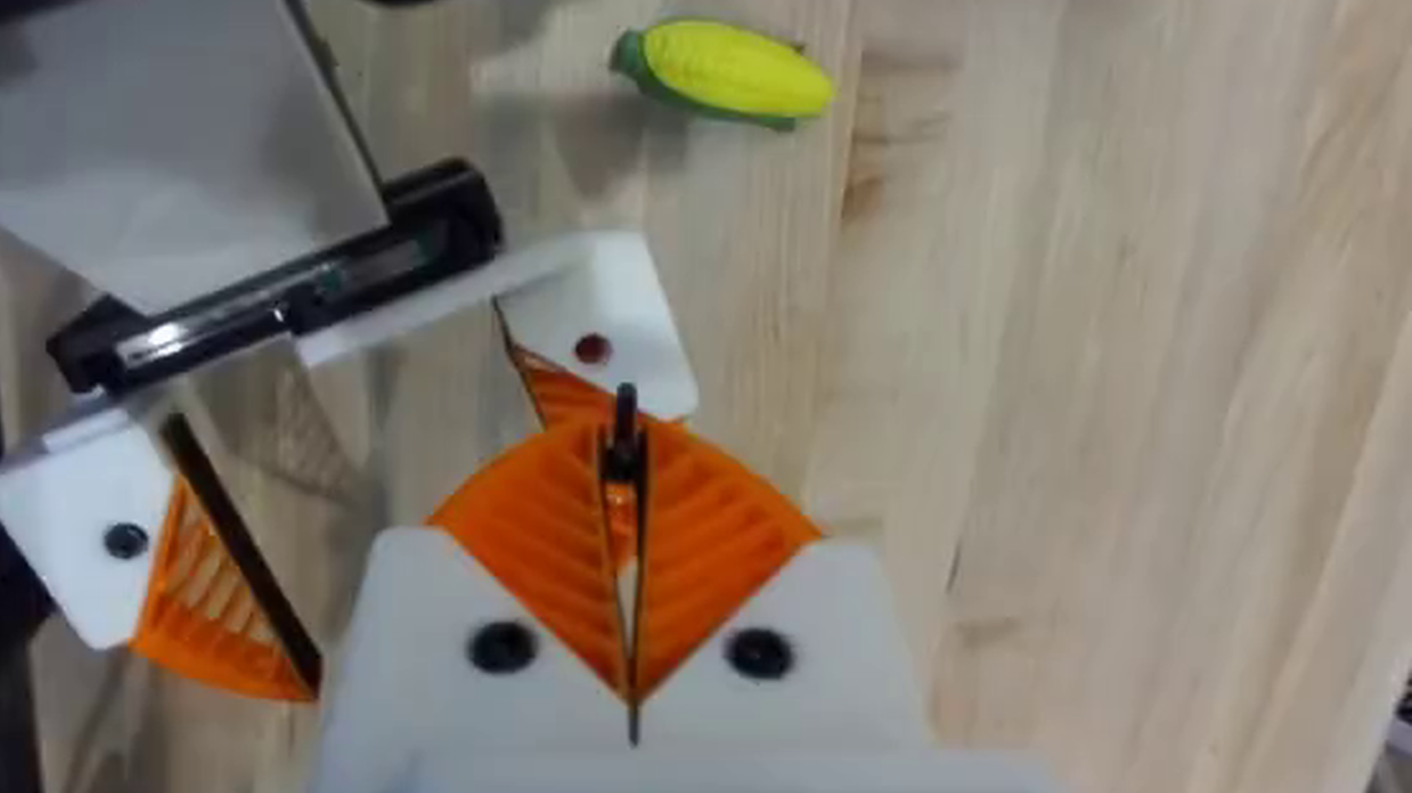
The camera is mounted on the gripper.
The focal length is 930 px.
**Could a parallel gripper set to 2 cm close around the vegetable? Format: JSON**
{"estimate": false}

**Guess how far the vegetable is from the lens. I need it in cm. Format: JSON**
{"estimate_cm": 36.2}

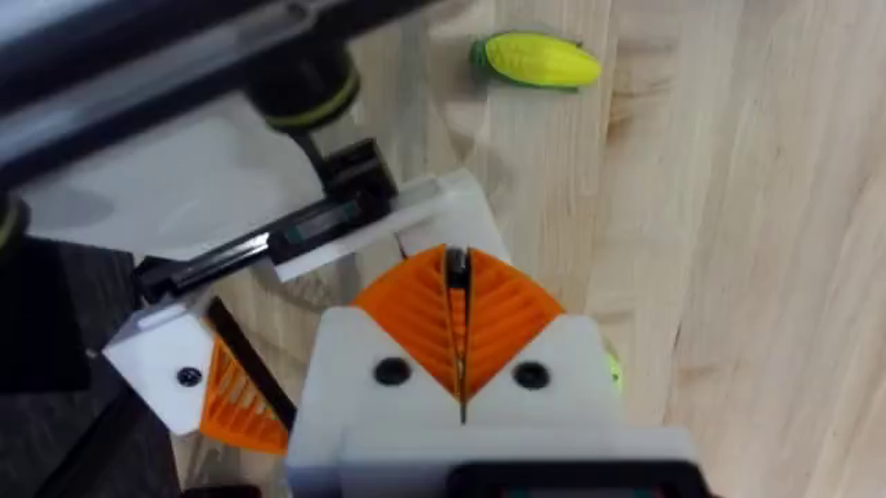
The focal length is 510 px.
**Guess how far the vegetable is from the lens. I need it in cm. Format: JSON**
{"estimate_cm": 33.1}

